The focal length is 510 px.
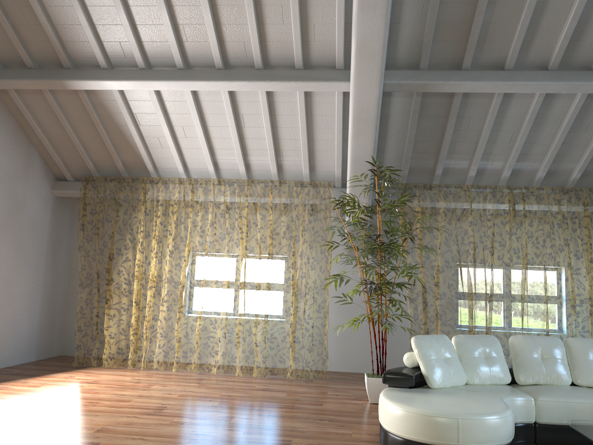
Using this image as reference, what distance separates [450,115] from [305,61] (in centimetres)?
175

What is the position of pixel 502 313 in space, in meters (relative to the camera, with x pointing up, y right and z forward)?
(-2.01, 4.54, 11.33)

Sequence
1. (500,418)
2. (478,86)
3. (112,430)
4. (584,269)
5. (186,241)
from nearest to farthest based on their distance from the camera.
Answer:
1. (500,418)
2. (112,430)
3. (478,86)
4. (584,269)
5. (186,241)

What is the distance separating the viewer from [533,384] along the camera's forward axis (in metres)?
4.42

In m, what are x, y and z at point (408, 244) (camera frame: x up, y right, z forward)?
(-0.54, 2.76, 12.67)

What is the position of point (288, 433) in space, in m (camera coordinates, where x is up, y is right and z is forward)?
(-1.65, -0.06, 4.00)

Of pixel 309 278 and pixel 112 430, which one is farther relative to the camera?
pixel 309 278

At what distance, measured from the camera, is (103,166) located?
23.5 ft

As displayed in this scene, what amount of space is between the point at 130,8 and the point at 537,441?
17.3 feet

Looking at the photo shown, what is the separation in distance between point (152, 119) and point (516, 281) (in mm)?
8876

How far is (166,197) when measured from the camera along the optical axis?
51.7ft

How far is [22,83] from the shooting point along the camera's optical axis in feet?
18.5

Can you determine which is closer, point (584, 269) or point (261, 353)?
point (584, 269)

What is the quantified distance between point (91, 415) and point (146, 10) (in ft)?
12.4

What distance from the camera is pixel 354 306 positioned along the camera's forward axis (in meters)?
7.42

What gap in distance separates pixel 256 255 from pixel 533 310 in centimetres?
721

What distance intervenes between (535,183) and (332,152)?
2.66m

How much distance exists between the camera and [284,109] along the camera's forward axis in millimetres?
5995

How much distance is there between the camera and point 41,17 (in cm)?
513

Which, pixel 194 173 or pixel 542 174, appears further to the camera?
pixel 194 173

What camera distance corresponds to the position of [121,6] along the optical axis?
16.3 ft

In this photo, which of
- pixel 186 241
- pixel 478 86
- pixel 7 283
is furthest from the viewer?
pixel 186 241

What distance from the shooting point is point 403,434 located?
11.2 ft
